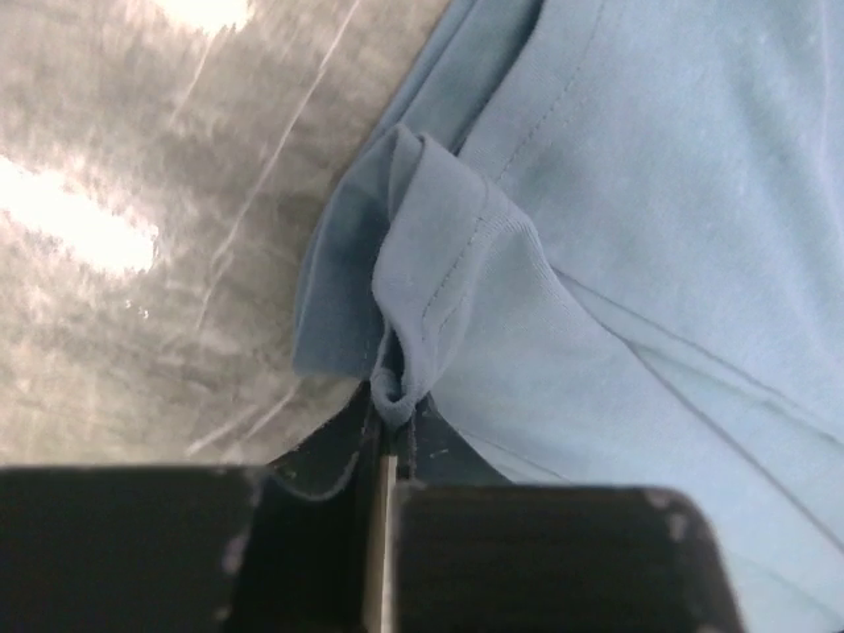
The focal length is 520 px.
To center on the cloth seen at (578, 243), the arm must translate right.
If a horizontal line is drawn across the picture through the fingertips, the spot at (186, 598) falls below it.
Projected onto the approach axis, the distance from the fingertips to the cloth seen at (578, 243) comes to 4 centimetres.
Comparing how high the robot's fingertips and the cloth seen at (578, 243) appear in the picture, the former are lower.
